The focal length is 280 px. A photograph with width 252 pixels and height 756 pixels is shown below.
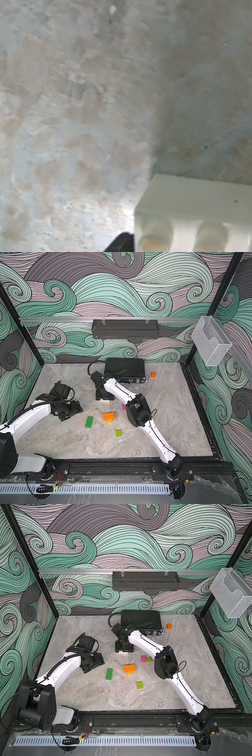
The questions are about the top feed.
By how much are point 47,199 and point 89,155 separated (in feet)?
0.09

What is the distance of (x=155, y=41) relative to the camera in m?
0.09

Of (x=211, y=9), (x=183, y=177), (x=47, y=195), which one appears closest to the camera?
(x=211, y=9)

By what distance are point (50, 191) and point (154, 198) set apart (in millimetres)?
46

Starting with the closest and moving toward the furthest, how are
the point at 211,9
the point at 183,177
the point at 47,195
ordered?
the point at 211,9
the point at 183,177
the point at 47,195

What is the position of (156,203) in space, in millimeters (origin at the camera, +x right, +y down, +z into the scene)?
(10, 22, 94)

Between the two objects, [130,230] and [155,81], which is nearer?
[155,81]

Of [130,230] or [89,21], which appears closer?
[89,21]

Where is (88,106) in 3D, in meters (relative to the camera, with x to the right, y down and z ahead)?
(-0.011, -0.007, 0.107)

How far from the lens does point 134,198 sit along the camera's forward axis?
0.11 m

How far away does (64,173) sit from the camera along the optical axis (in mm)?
121

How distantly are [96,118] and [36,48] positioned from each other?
0.03 metres

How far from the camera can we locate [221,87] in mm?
86

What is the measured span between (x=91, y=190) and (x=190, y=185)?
0.127 ft

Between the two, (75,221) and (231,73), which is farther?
(75,221)

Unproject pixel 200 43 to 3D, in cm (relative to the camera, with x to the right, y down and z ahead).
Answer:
(2.2, -2.4, 8.3)

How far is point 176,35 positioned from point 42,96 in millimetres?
51

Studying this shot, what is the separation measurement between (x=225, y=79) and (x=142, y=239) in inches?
2.00

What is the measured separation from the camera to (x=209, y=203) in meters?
0.09

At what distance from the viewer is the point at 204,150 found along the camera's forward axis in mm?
96

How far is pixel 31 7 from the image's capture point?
102 millimetres

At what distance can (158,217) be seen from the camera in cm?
9.1

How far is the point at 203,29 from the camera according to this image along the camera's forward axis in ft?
0.27
